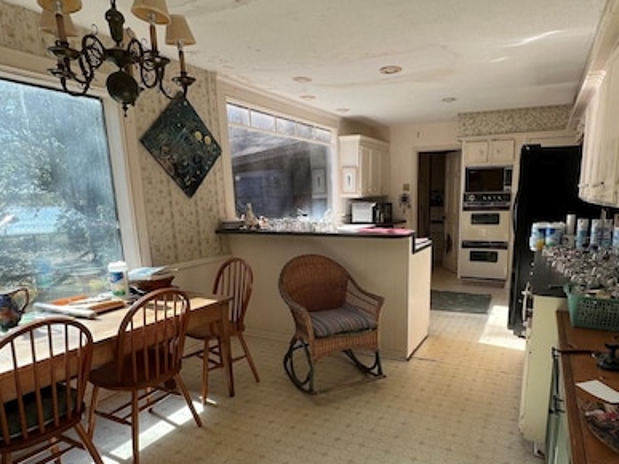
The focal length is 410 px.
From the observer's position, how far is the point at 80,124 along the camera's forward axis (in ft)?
10.1

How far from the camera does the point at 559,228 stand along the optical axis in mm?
3284

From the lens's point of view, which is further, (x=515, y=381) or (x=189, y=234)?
(x=189, y=234)

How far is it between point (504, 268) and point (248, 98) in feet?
13.2

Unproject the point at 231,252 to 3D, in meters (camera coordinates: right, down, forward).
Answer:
(-0.74, 0.23, 4.10)

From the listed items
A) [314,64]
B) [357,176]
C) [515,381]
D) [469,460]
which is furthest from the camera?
[357,176]

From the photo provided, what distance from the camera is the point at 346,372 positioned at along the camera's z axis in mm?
3153

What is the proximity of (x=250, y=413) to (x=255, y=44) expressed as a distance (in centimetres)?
261

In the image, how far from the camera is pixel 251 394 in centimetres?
289

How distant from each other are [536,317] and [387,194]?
505 cm

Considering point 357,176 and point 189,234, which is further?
point 357,176

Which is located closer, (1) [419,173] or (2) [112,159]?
(2) [112,159]

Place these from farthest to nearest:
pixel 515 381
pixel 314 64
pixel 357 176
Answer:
pixel 357 176, pixel 314 64, pixel 515 381

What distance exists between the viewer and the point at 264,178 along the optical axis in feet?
16.2

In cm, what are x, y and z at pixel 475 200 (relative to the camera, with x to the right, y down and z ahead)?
(241, -42, 573)

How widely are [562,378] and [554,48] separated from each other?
9.53ft

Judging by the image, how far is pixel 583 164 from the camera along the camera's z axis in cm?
334

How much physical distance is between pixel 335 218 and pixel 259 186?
165 cm

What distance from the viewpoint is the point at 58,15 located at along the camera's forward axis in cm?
167

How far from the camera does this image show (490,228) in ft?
18.5

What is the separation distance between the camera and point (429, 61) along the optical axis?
3517 millimetres

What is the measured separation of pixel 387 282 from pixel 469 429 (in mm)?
1350

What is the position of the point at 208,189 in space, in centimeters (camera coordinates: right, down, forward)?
(-89, -35, 393)
